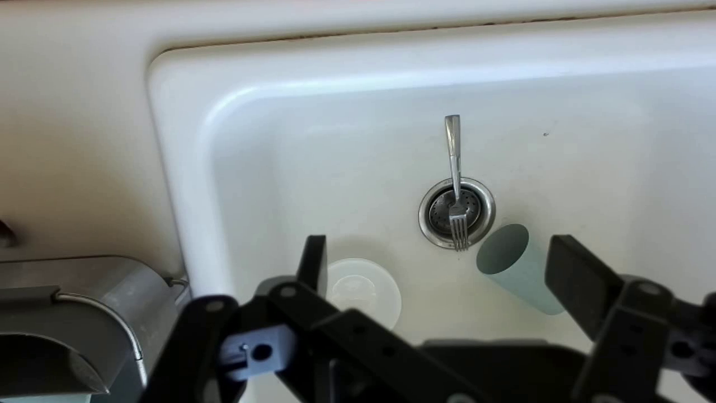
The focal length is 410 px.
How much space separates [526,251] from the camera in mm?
523

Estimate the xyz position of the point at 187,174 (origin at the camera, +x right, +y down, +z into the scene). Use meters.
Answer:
(-0.160, -0.028, 0.384)

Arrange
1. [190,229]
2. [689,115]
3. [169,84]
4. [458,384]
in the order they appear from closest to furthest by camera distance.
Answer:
[458,384], [169,84], [190,229], [689,115]

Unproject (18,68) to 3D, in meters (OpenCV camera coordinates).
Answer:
(-0.302, -0.121, 0.365)

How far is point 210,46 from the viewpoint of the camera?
14.35 inches

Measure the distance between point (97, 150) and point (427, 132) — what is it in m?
0.38

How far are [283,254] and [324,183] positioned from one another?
0.400 feet

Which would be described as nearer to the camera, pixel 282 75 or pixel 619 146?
pixel 282 75

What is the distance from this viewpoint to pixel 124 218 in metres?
0.41

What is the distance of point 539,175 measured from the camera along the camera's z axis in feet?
1.86

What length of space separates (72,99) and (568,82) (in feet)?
1.82

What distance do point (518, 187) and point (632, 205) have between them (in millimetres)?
161

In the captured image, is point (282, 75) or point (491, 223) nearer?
point (282, 75)

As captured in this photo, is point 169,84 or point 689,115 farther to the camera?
point 689,115

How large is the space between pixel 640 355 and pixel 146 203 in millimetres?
419

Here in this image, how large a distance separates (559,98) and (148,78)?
47.8 centimetres

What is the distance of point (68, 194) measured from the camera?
401mm

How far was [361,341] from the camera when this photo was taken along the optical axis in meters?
0.09

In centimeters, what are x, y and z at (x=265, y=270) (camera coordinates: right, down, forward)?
(-13.0, 9.2, 57.4)

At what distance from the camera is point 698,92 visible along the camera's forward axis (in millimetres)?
521

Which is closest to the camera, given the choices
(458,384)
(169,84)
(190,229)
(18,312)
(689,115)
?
(458,384)

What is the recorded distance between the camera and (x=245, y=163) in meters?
0.50

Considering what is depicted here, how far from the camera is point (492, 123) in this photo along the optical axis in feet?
1.79
